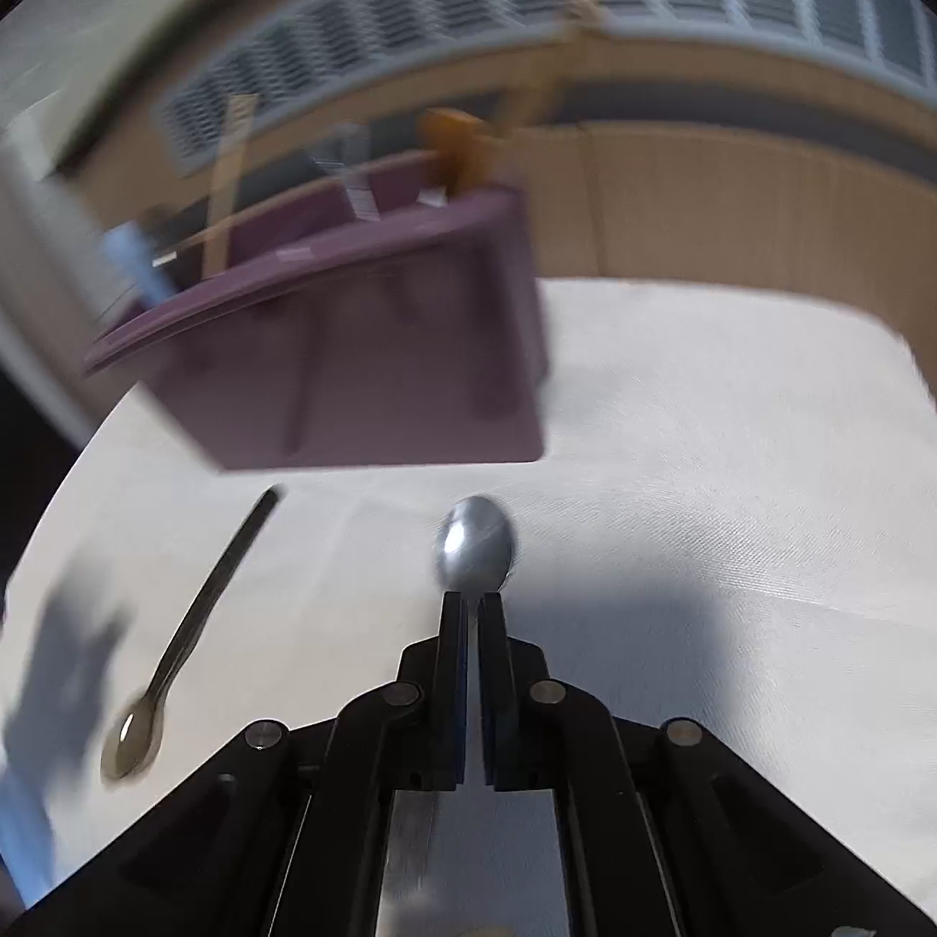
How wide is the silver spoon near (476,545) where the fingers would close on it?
About 2.6 centimetres

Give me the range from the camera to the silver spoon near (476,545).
About 14.4 centimetres

